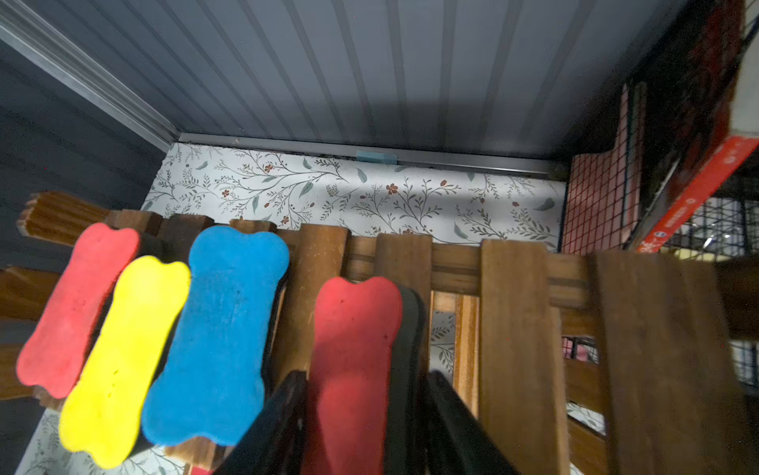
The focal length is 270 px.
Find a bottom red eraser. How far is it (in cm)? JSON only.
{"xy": [359, 310], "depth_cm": 9.3}
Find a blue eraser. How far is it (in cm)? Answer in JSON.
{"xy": [204, 399], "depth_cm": 9.2}
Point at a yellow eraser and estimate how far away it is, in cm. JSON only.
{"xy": [106, 398], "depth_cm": 10.3}
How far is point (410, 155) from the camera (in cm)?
44.4
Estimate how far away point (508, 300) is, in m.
0.102
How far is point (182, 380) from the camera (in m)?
0.094
